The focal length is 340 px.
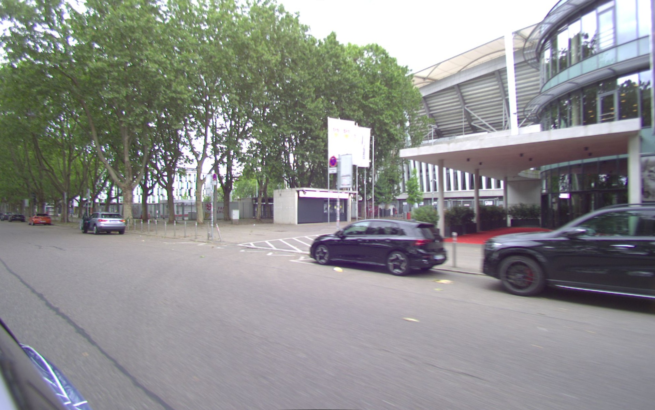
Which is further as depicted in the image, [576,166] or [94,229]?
[94,229]

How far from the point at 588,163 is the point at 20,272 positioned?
27.3m

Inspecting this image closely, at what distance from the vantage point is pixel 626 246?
5.57 meters

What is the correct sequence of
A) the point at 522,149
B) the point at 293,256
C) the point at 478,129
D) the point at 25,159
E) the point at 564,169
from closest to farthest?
1. the point at 293,256
2. the point at 522,149
3. the point at 564,169
4. the point at 25,159
5. the point at 478,129

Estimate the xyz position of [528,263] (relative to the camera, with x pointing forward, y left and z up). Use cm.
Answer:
(664, -402, -113)

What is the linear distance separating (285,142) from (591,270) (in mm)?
34485

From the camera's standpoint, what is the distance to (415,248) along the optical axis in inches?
332

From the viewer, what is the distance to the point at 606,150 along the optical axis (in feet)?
51.6

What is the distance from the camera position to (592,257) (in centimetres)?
593

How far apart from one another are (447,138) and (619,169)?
53.6m

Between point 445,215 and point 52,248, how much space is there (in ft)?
62.2

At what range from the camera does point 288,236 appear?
71.1 ft

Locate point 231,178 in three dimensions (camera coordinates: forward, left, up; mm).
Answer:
(44008, 11820, 3147)

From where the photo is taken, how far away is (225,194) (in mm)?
44415

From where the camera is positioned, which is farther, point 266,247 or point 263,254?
point 266,247

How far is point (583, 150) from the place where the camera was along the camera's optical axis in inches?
618

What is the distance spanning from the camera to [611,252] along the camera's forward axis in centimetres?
574

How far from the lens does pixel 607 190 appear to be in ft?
61.0

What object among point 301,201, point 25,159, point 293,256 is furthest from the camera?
point 25,159

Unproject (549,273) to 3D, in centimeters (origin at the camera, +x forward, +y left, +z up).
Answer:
(656, -437, -131)

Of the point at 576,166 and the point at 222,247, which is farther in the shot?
the point at 576,166

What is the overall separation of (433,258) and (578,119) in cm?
1942

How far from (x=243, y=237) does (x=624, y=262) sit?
61.0 ft
